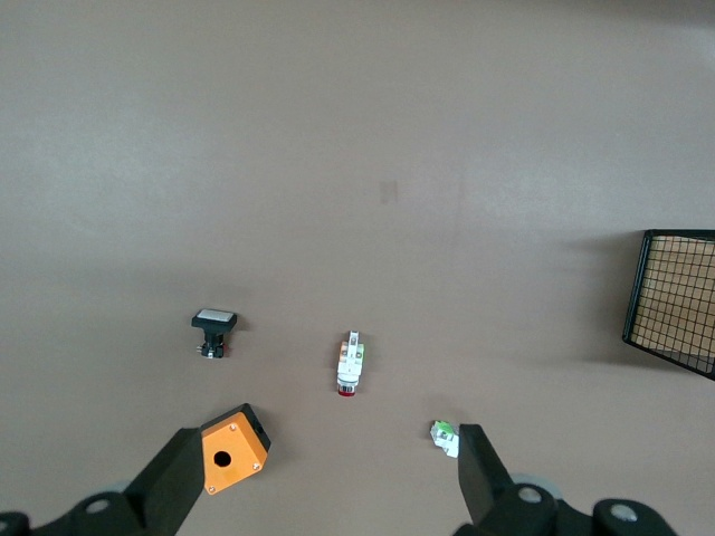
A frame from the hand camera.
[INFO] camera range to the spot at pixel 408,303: 0.587 m
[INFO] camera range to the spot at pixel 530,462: 0.616 m
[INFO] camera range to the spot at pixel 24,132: 0.553 m
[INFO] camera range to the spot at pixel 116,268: 0.576 m
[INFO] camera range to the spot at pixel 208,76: 0.548 m
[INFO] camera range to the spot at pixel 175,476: 0.127 m
